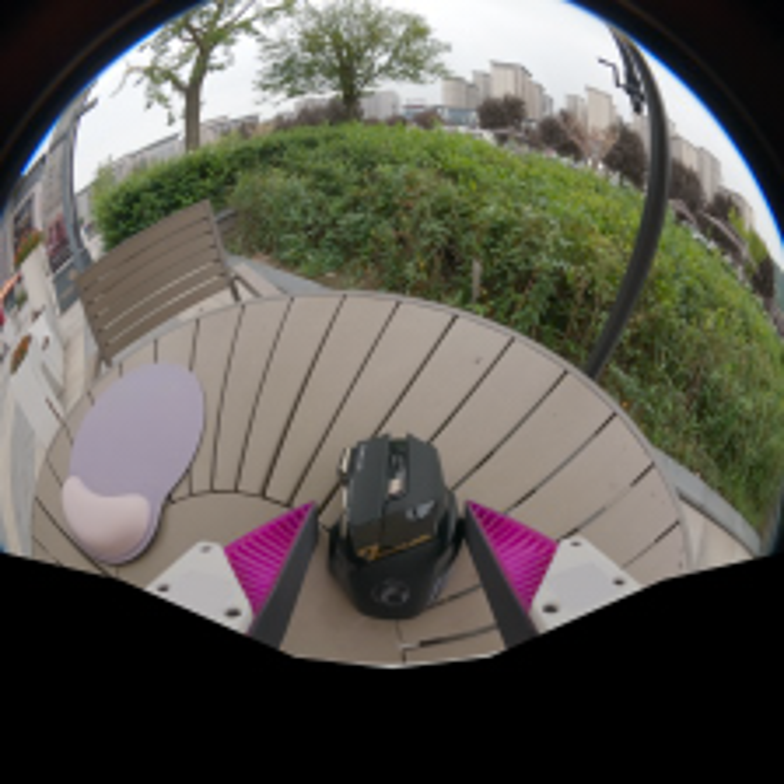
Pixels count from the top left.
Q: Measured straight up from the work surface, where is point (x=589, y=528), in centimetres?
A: 0.0 cm
